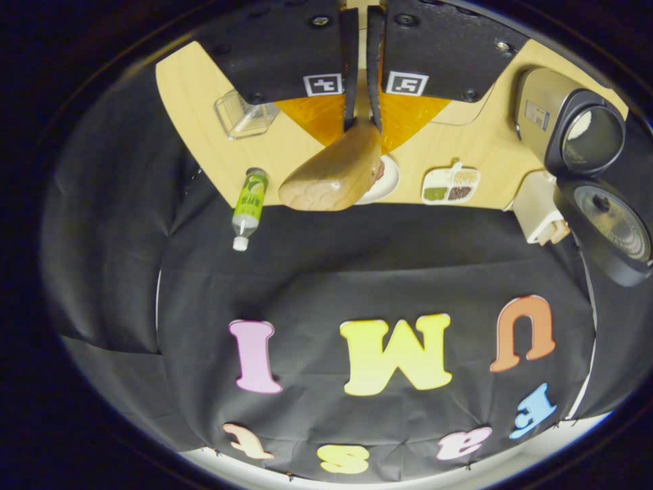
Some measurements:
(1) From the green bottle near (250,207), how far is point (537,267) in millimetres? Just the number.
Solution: 953
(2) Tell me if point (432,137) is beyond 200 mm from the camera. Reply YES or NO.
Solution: YES
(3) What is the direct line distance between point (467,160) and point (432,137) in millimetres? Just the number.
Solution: 124
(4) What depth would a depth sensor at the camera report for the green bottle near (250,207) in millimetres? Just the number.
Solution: 456
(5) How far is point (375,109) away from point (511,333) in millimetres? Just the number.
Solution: 831
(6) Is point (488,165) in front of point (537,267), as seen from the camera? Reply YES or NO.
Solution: YES
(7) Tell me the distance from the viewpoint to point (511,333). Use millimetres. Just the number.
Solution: 482
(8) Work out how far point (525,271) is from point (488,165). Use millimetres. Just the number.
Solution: 486
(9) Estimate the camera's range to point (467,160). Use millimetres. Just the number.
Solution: 399
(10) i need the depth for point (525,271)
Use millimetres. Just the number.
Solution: 534
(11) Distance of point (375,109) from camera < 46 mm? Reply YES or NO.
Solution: NO
